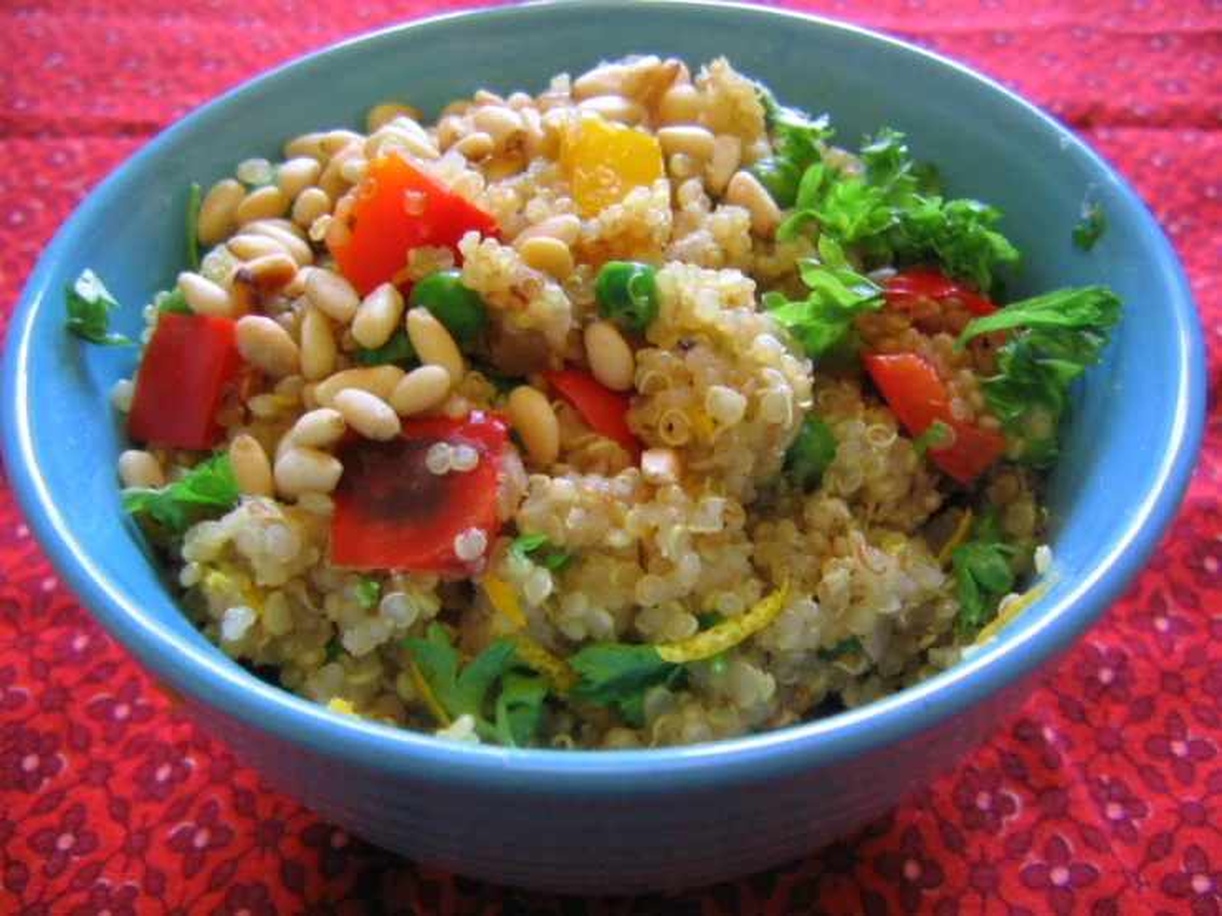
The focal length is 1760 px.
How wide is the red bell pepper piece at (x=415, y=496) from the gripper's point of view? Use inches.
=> 0.9 in
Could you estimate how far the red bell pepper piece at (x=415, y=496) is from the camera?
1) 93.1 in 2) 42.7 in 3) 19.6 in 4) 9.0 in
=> 4) 9.0 in
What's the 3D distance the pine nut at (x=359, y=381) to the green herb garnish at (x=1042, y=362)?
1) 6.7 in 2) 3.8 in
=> 2) 3.8 in
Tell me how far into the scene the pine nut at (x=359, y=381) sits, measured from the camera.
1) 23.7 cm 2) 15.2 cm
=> 1) 23.7 cm
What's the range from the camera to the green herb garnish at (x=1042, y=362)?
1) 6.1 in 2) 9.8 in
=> 2) 9.8 in
